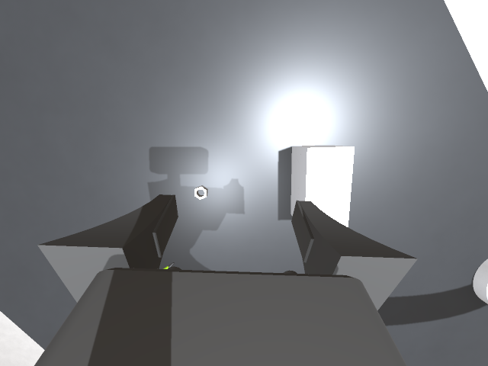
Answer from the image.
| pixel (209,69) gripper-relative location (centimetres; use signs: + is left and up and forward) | [3.7, 6.0, 19.5] |
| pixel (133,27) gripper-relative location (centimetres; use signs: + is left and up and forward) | [12.6, 10.3, 21.2] |
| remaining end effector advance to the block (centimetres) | 8.6 |
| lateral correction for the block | right |
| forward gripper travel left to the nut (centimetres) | 13.6 |
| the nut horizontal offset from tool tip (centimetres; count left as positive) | 5.6 |
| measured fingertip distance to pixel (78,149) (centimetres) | 27.3 |
